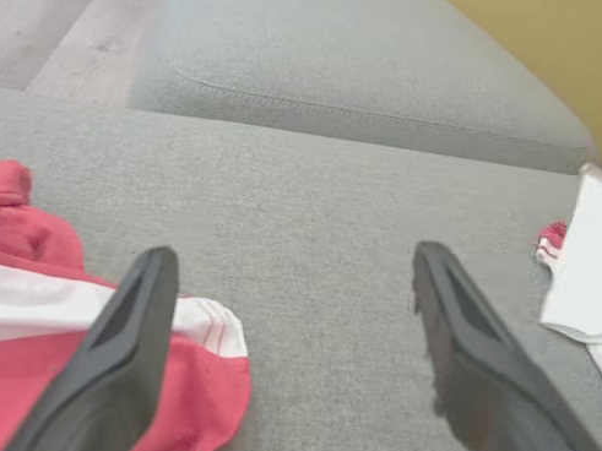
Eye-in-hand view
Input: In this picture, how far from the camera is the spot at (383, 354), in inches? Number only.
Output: 10.4
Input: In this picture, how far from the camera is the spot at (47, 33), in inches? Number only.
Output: 58.6
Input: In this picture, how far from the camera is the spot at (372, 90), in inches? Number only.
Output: 25.6
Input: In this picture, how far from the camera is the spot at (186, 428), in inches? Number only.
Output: 7.7
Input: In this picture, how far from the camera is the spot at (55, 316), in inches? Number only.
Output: 7.5
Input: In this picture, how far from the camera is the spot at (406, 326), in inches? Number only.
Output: 11.0
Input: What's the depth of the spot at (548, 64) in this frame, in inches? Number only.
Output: 36.2
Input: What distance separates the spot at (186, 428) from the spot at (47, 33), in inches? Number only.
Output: 60.3
